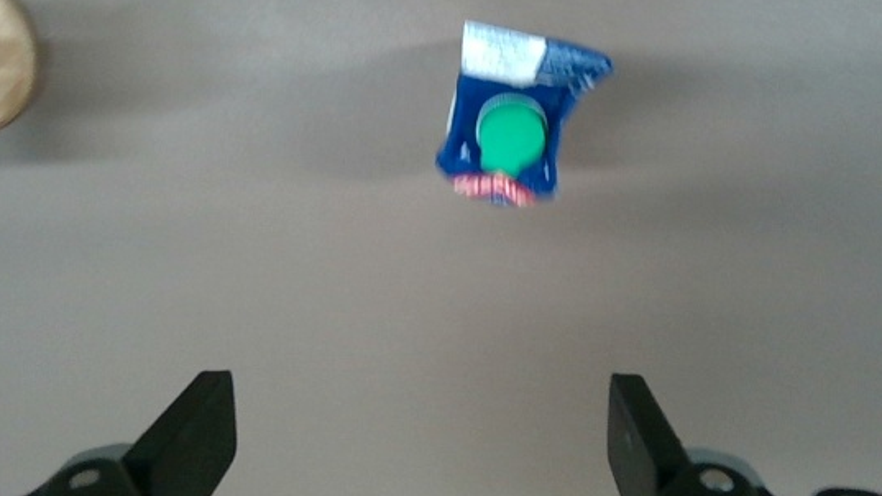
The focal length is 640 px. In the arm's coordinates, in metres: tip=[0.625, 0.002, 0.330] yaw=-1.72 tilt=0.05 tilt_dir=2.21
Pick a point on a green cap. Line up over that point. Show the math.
Green cap: at (513, 133)
Where the gripper would land: (465, 201)
Offset right in the image: about 0.030 m
Offset up in the image: about 0.064 m
Image right, in the arm's axes = (cos(yaw), sin(yaw)) = (cos(-1.72), sin(-1.72)) = (-0.149, -0.989)
Image up, in the arm's axes = (-sin(yaw), cos(yaw)) = (0.989, -0.149)
Move = offset right * image right + offset up * image up = 0.030 * (-0.149, -0.989) + 0.064 * (0.989, -0.149) = (0.059, -0.039) m
Goal = tip + move = (0.625, 0.002) + (0.059, -0.039) = (0.684, -0.037) m
Length of the move = sqrt(0.059^2 + (-0.039)^2) = 0.071 m
Lined up before the move (within 0.02 m)? 0.071 >= 0.02, so no
